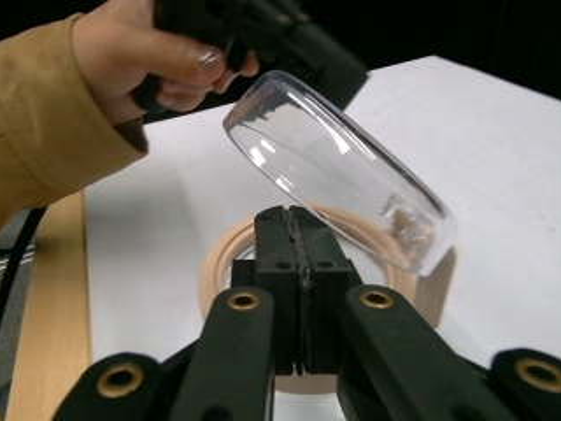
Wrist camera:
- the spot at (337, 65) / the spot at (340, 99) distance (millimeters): 15
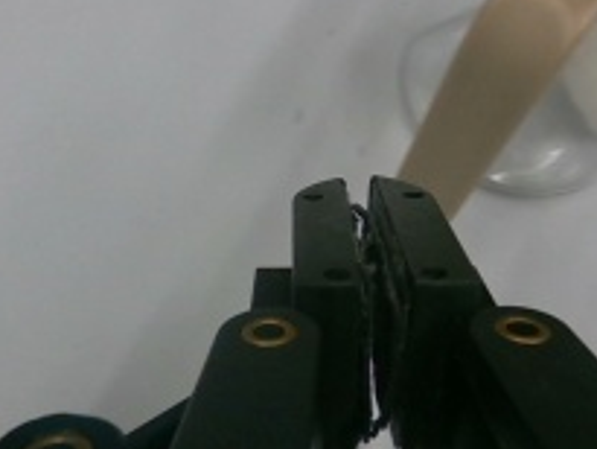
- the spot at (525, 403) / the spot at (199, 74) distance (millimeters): 170
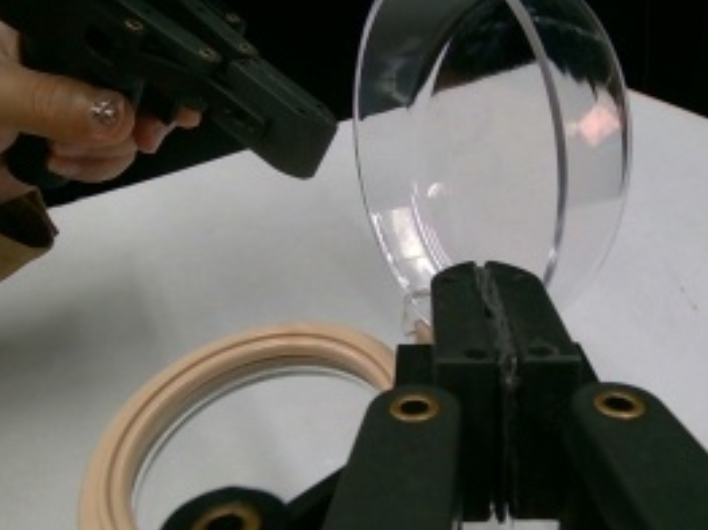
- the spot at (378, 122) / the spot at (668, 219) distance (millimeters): 211
